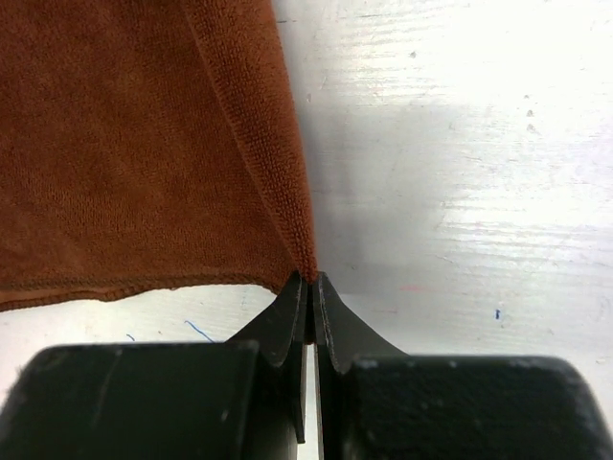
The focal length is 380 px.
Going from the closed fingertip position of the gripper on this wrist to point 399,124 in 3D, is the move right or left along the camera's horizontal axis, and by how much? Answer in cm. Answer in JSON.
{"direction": "right", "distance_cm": 3.3}

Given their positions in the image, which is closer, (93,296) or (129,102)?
(129,102)

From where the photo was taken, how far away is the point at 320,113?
0.471ft

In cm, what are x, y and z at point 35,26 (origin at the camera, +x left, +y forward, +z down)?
(11.5, 15.5, -8.7)

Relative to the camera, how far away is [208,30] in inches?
5.22

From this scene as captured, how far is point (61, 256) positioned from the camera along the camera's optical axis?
7.47 inches

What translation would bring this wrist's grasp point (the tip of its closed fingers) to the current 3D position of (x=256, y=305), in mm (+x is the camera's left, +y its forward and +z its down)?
(26, 27, 14)

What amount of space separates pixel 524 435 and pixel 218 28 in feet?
0.472

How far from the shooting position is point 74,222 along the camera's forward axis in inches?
7.11

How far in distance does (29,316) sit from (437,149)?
237 millimetres

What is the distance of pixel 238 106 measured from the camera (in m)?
0.134

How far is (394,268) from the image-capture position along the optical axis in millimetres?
155

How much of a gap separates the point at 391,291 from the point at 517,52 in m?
0.098

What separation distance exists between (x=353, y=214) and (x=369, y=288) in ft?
0.109

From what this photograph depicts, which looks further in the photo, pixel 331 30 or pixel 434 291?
pixel 434 291

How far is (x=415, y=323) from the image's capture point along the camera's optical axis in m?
0.161

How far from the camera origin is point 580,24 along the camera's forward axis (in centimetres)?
11.7

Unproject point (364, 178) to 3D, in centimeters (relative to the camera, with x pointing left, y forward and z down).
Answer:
(-2.0, 14.7, -2.2)

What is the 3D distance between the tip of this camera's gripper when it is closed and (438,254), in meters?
0.052

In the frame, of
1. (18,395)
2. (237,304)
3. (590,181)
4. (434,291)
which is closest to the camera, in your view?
(18,395)

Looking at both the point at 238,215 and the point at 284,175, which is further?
the point at 238,215

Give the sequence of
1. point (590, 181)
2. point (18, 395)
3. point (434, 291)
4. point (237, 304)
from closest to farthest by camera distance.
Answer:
point (18, 395)
point (590, 181)
point (434, 291)
point (237, 304)

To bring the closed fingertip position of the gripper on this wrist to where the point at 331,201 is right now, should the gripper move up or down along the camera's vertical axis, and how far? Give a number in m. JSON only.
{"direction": "up", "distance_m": 0.032}

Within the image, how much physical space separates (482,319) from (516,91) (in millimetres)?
87

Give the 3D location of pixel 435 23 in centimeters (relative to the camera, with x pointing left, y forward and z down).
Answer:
(-4.1, 12.6, -7.2)

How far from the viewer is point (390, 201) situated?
147 millimetres
